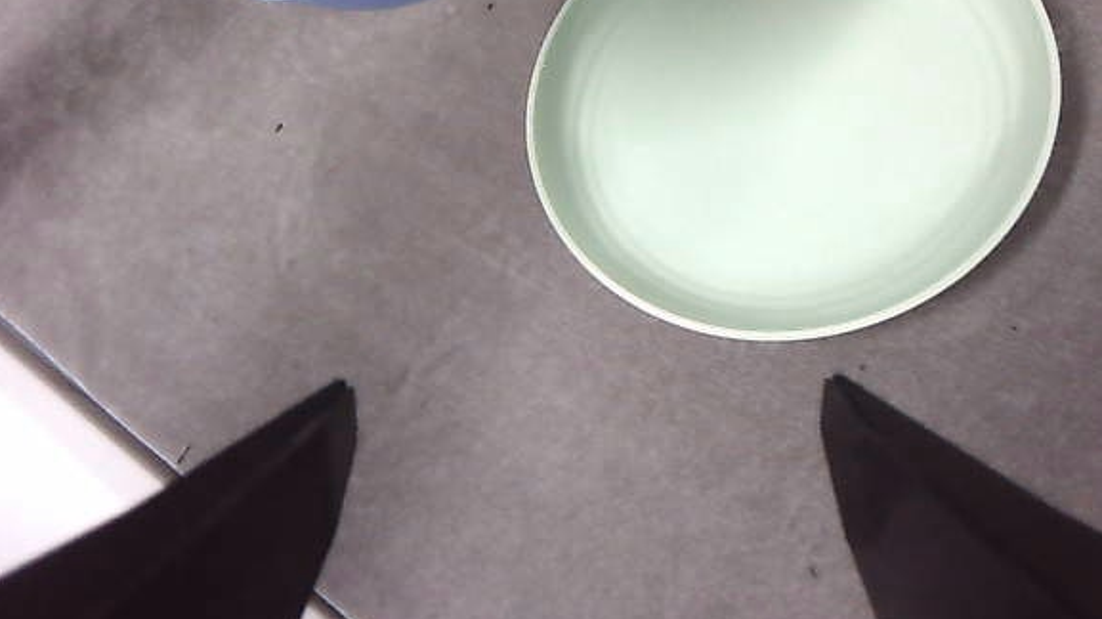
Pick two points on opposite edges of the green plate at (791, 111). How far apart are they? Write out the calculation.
Actual span ≈ 20.1 cm
Edges: (528, 106), (1059, 106)
Span in the image = 1059 - 528 = 531 px
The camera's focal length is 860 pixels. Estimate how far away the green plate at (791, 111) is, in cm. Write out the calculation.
Distance = focal length * actual span / span in the image = 860 * 20.1 / 531 = 32.6 cm
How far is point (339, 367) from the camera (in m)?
0.37
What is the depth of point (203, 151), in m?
0.44
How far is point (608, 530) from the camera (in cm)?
31.6
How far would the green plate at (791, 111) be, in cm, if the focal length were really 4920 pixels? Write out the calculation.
Distance = focal length * actual span / span in the image = 4920 * 20.1 / 531 = 186.2 cm
